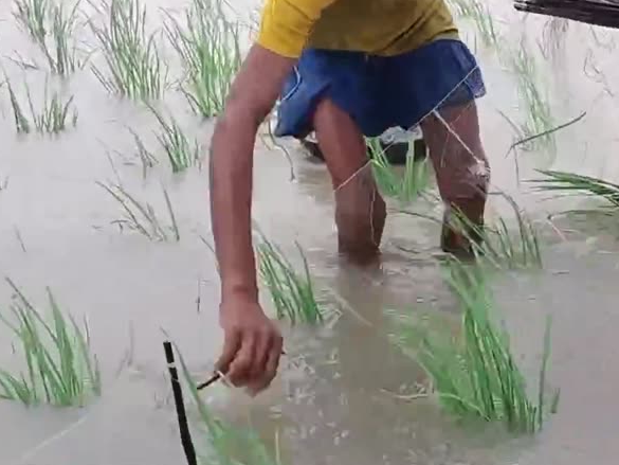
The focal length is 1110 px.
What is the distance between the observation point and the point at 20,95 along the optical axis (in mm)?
3194

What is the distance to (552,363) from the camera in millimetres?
1595

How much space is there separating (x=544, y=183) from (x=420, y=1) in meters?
0.54

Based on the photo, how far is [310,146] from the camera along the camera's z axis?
8.96ft

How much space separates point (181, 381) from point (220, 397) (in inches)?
4.6

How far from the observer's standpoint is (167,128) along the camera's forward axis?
2.55 m

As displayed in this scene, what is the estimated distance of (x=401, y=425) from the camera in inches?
57.0

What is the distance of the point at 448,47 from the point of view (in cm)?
221

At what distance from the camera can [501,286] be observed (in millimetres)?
1905

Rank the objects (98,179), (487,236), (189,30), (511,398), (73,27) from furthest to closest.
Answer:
(73,27), (189,30), (98,179), (487,236), (511,398)

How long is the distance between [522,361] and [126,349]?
601 mm

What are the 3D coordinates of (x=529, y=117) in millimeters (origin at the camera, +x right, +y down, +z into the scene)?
(572, -300, 2833)

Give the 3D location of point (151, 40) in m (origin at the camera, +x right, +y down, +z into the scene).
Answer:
(-0.45, -0.55, 3.24)

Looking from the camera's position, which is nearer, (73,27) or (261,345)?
(261,345)

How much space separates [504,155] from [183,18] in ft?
6.16

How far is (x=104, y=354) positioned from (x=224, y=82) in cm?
145

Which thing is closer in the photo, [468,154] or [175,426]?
[175,426]

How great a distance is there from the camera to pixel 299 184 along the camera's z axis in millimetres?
2577

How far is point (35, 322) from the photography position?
185 cm

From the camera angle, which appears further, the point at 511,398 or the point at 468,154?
the point at 468,154

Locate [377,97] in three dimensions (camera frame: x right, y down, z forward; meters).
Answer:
(0.14, -0.27, 2.25)

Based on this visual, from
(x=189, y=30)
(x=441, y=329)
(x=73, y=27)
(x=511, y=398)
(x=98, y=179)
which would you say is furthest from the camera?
(x=73, y=27)

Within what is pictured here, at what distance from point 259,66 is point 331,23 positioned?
584mm
